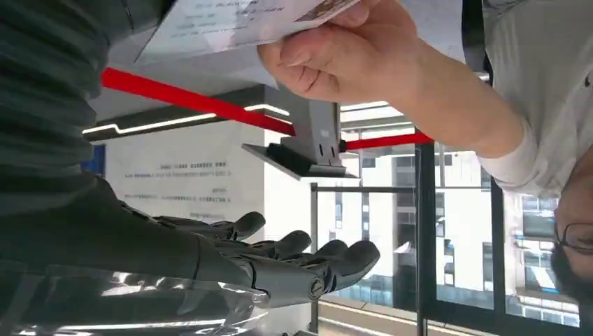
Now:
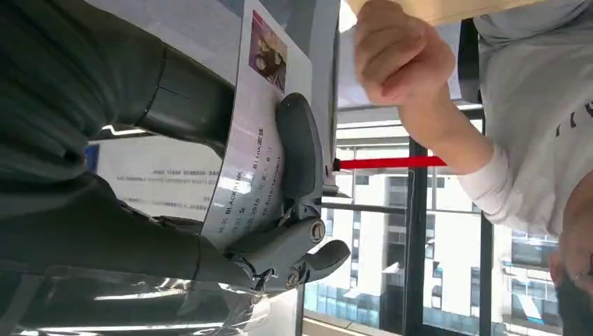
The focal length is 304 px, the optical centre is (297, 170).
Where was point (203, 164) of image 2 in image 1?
[209, 155]
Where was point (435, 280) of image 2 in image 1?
[447, 257]
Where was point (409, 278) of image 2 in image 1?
[421, 258]
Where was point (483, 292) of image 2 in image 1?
[496, 266]
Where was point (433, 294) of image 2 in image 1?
[445, 271]
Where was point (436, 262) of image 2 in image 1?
[447, 240]
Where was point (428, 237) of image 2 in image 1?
[438, 216]
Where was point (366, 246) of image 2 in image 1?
[376, 228]
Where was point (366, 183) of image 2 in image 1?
[373, 165]
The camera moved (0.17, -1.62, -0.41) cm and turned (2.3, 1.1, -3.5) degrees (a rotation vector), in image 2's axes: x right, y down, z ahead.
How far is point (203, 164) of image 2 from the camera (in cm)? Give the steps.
In image 1: (209, 155)
Lens distortion: small
Without the rotation = (209, 155) rotated by (-2.3, -1.1, 3.5) degrees = (203, 162)
Shift in y = 162 - 164 = -2 px, too small to triangulate
Depth by eye ≈ 344.3 cm
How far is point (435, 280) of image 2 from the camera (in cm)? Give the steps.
In image 1: (447, 257)
Lens distortion: small
Without the rotation = (447, 257) rotated by (-2.3, -1.1, 3.5) degrees = (436, 278)
Shift in y = 278 - 280 = -2 px, too small to triangulate
Depth by eye ≈ 311.8 cm
